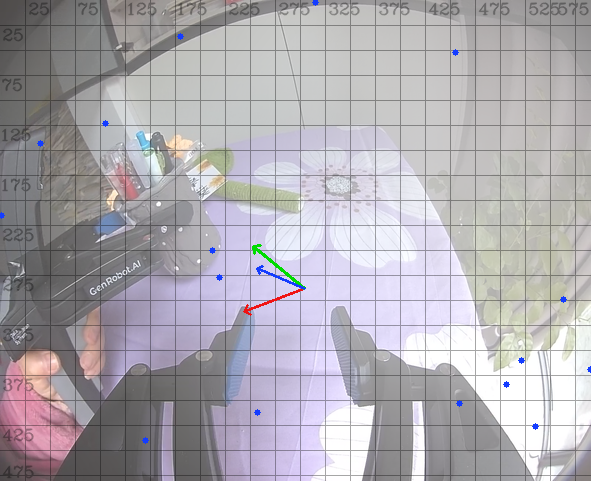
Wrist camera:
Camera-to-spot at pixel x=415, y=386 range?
About 2.5 inches
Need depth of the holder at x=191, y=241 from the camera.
About 7.5 inches
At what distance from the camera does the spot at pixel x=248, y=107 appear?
About 22.0 inches
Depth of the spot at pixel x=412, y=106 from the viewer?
About 20.2 inches
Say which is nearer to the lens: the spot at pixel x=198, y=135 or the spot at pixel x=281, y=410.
The spot at pixel x=281, y=410
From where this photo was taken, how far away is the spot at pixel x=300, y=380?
About 5.8 inches
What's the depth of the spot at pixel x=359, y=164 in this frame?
About 12.0 inches
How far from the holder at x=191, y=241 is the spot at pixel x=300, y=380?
About 5.8 inches
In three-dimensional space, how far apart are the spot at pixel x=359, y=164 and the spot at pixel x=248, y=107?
About 17.8 inches
